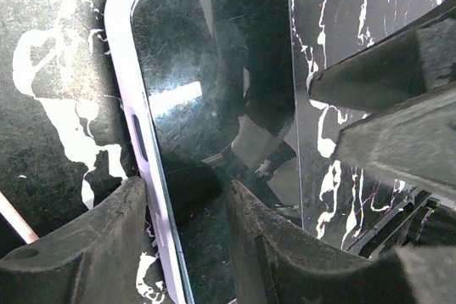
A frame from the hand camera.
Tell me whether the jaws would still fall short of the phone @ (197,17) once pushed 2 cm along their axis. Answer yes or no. yes
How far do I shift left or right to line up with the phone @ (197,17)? Should be 0.5 cm to the right.
